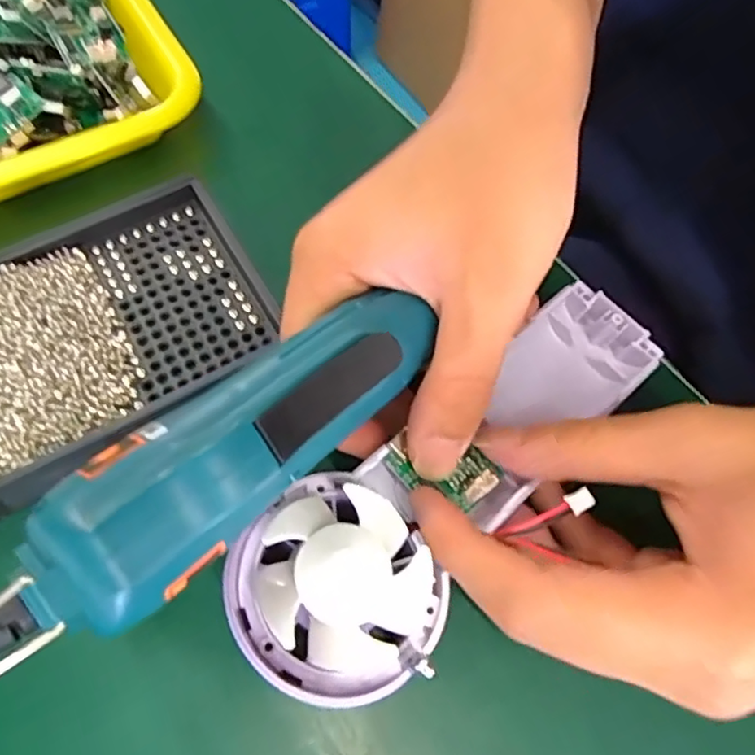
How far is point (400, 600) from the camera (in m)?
0.178
